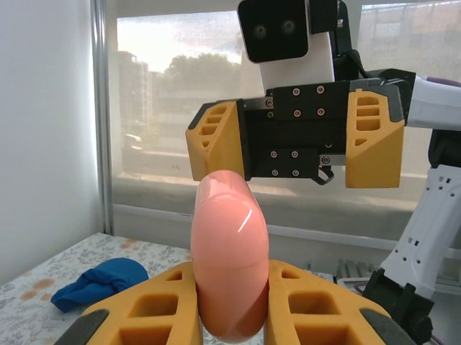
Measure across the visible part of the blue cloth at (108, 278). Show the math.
True span ≈ 19.1 cm
Edges: (53, 303), (140, 264)
Apparent span = √((140 − 53)² + (303 − 264)²) = 95 px
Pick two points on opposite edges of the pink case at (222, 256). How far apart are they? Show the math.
True span ≈ 2.0 cm
Edges: (192, 256), (268, 256)
Apparent span = 268 − 192 = 76 px
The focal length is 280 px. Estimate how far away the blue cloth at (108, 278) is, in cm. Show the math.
Distance = focal length × true span ÷ apparent span = 280 × 19.1 ÷ 95 = 56.3 cm
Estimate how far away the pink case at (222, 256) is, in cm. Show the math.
Distance = focal length × true span ÷ apparent span = 280 × 2.0 ÷ 76 = 7.4 cm
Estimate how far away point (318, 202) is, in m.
0.813
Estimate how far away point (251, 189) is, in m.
0.855
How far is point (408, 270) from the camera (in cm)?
40.4
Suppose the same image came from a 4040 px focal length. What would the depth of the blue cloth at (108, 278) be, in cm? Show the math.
Distance = focal length × true span ÷ apparent span = 4040 × 19.1 ÷ 95 = 812.3 cm
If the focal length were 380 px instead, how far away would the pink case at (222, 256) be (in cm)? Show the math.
Distance = focal length × true span ÷ apparent span = 380 × 2.0 ÷ 76 = 10.0 cm
